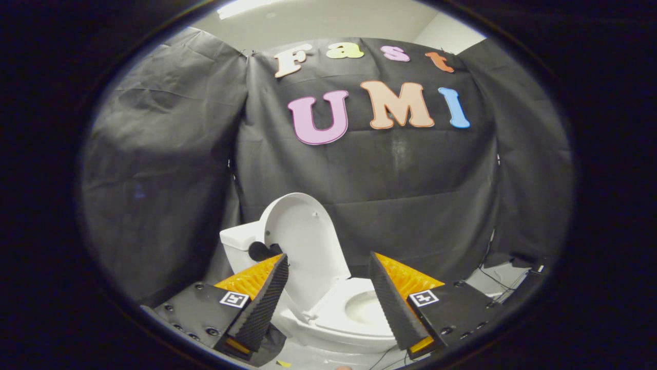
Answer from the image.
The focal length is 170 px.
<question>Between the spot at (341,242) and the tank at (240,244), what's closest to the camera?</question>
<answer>tank at (240,244)</answer>
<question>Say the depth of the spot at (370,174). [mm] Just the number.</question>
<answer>732</answer>
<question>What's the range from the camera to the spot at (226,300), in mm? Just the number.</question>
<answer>56</answer>
